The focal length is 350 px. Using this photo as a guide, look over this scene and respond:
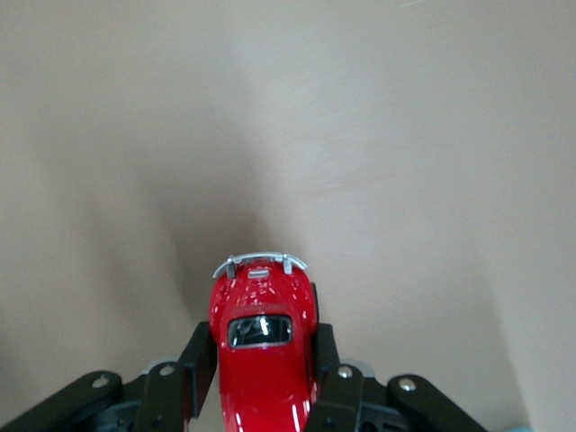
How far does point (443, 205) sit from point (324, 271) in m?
0.085

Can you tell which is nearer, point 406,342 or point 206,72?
point 206,72

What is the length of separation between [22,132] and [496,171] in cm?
27.9

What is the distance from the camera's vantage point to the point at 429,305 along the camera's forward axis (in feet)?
0.733

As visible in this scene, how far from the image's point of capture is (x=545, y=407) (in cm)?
24.0

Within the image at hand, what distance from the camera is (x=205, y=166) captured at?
201mm

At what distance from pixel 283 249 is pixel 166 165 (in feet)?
0.273

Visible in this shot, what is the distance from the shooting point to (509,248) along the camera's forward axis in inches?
8.81

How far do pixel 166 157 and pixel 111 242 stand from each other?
0.059 metres

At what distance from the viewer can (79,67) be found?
188 millimetres

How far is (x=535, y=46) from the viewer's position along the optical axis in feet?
0.687

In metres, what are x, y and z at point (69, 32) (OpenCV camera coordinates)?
(-0.119, -0.099, 0.186)

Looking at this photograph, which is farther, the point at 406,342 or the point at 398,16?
the point at 406,342

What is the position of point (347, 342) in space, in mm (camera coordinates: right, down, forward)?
(37, 80, 221)

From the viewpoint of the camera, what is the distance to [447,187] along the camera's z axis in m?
0.215

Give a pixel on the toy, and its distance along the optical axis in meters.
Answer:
[262,361], 0.127 meters

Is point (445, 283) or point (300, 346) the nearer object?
point (300, 346)

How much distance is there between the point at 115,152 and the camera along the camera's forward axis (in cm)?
19.5
